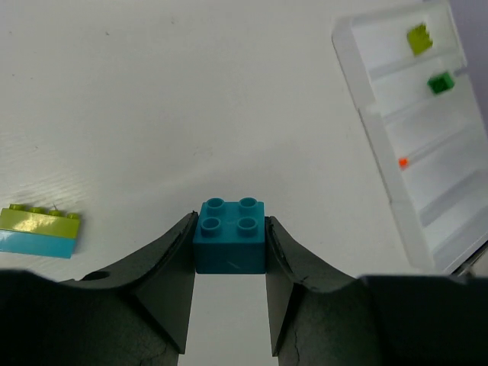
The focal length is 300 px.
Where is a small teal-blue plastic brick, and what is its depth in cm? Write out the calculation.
Position in the image: (14, 242)
Endpoints: (35, 255), (38, 234)
Span in the image = √((38 - 35)² + (255 - 234)²) = 21 px
Physical span ≈ 1.9 cm
Distance from the camera = focal length × physical span / span in the image = 300 × 1.9 / 21 = 27.1 cm
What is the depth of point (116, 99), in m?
0.341
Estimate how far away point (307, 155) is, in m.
0.445
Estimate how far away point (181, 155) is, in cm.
36.8
